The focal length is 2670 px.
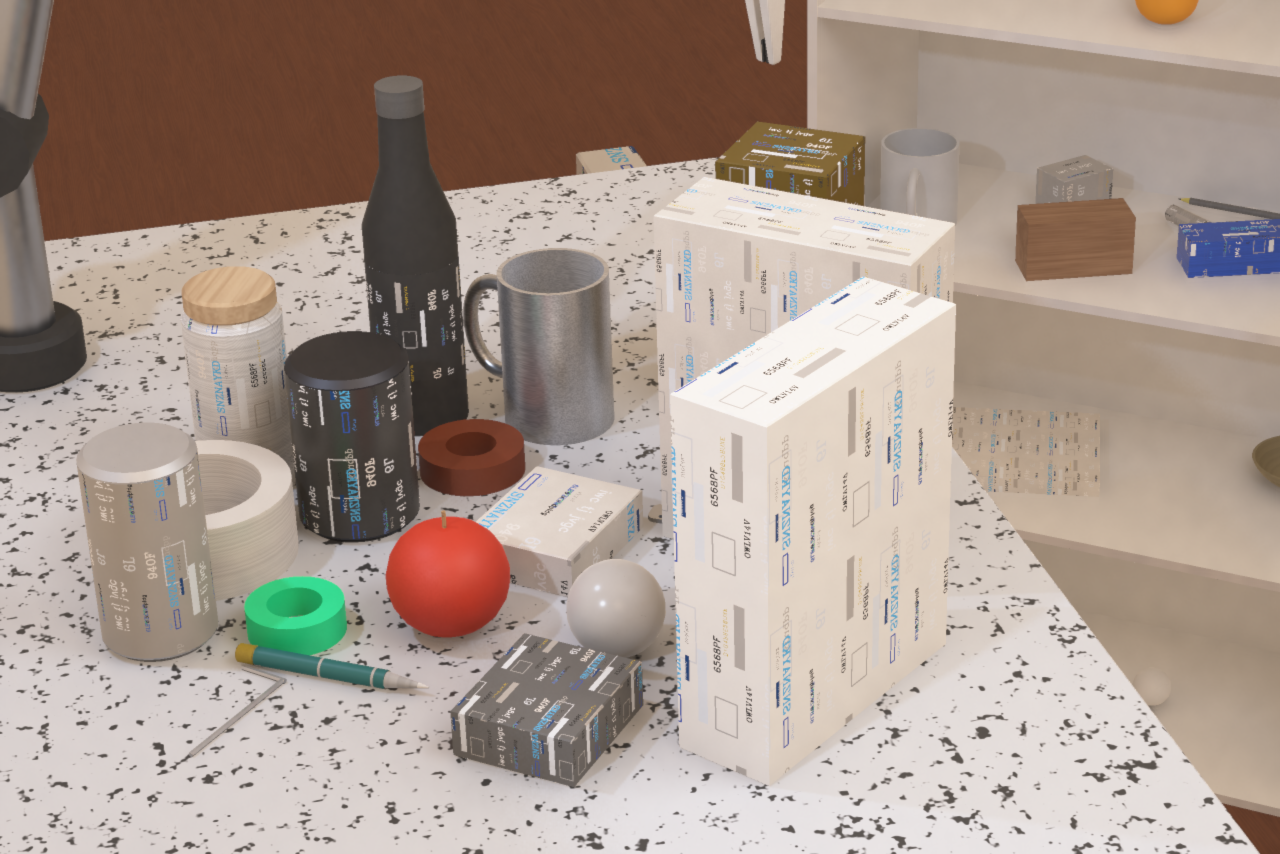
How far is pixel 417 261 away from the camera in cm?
167.6

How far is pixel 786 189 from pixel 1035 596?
0.29 m

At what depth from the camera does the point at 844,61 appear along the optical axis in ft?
9.04

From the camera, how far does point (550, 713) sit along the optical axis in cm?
139.7

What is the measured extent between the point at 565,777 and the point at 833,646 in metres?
0.15

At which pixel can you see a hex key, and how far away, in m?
(245, 709), 1.456 m

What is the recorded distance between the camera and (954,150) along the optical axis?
2803 mm

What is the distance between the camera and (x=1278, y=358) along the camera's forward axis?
9.636 ft

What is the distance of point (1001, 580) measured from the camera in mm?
1557

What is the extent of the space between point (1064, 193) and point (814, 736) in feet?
4.97

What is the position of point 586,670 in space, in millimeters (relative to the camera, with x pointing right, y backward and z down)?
(-29, -1432, 130)

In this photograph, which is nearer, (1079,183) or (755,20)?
(755,20)

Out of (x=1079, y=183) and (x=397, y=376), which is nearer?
(x=397, y=376)

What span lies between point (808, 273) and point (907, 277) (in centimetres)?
6.0

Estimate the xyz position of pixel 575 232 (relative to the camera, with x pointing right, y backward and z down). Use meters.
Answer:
(-0.049, -2.012, -0.146)

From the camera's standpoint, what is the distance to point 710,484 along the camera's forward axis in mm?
1324

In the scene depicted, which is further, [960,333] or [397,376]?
[960,333]

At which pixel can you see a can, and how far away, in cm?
(352,435), 157.7 cm

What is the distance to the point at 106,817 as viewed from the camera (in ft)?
4.52
